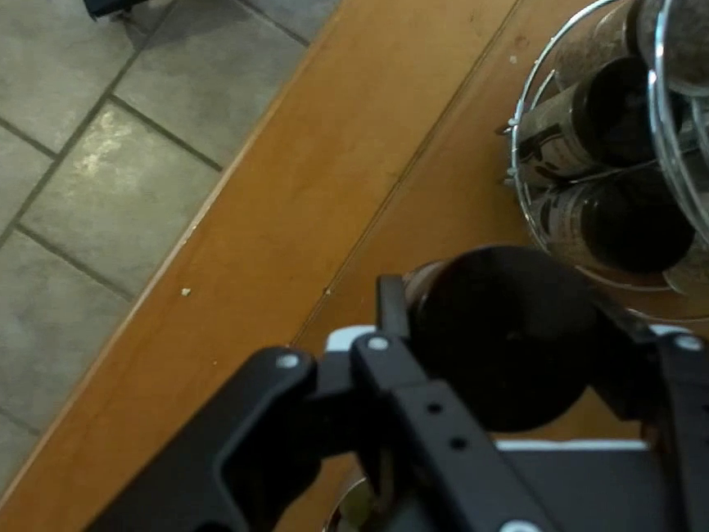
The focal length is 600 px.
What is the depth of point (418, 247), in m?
0.340
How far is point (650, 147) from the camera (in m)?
0.230
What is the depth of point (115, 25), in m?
1.175
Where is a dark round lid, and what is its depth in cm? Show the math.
Position in the image: (510, 352)
Opposite edges: (442, 260), (580, 395)
Size in the image = sqrt((580 - 442)^2 + (395 - 260)^2) = 193 px
Real size ≈ 4.3 cm
Distance = focal length * real size / size in the image = 600 * 4.3 / 193 = 13.4 cm
